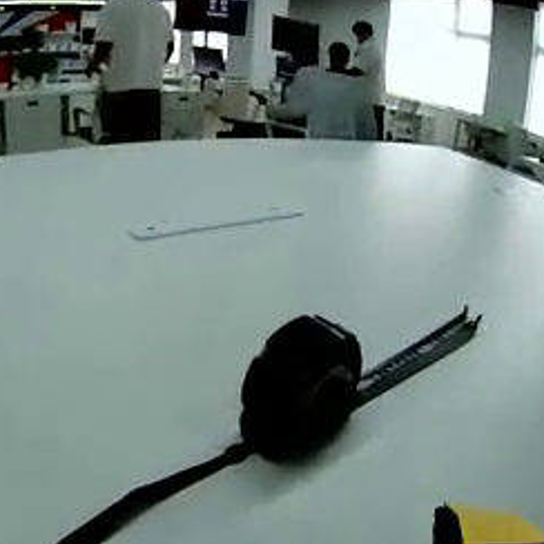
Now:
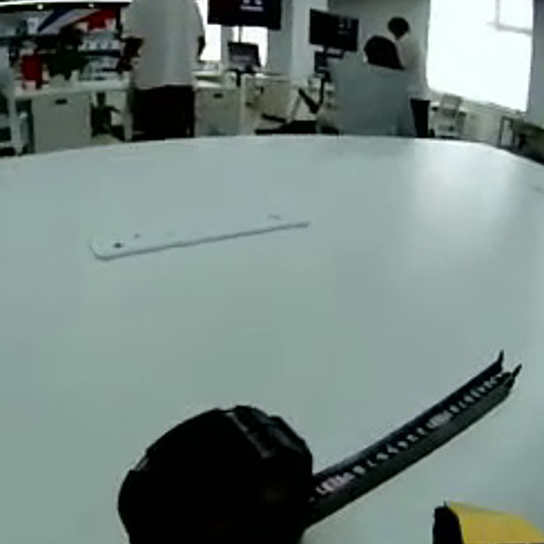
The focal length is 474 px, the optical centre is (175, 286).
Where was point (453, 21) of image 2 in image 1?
[412, 27]
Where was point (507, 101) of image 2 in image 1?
[463, 105]
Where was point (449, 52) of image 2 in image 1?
[407, 57]
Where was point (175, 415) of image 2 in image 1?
[240, 351]
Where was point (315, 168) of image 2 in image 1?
[296, 169]
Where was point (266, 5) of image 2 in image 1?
[231, 11]
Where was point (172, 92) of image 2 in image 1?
[140, 95]
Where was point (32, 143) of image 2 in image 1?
[4, 144]
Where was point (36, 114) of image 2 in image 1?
[8, 116]
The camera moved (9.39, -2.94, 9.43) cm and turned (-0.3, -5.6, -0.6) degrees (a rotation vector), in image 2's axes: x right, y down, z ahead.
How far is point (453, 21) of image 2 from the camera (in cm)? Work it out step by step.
Match in image 1: (412, 27)
Lens distortion: too large to triangulate
Estimated depth: about 458.5 cm
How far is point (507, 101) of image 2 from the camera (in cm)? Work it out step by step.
Match in image 1: (463, 105)
Lens distortion: too large to triangulate
Estimated depth: about 420.0 cm
